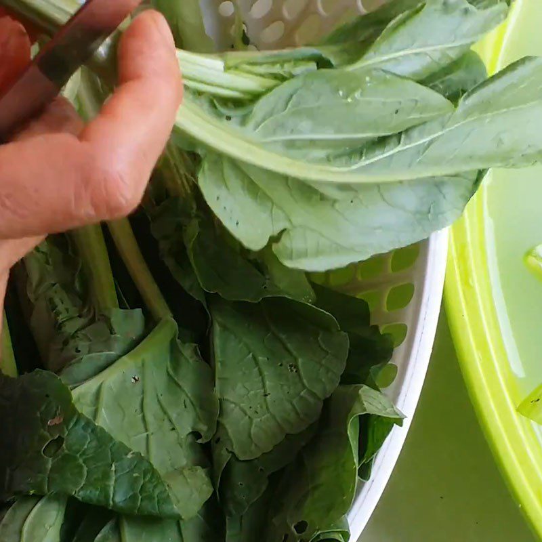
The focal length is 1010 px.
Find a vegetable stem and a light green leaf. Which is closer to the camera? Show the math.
Vegetable stem: pixel (139, 268), depth ≈ 39.5 cm
Light green leaf: pixel (326, 211), depth ≈ 35.3 cm
Depths: 35.3 < 39.5
Closer: light green leaf
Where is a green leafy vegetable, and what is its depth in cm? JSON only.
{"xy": [339, 110], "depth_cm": 34.6}
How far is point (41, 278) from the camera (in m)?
0.388
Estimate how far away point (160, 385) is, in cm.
36.8
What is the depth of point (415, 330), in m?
0.377
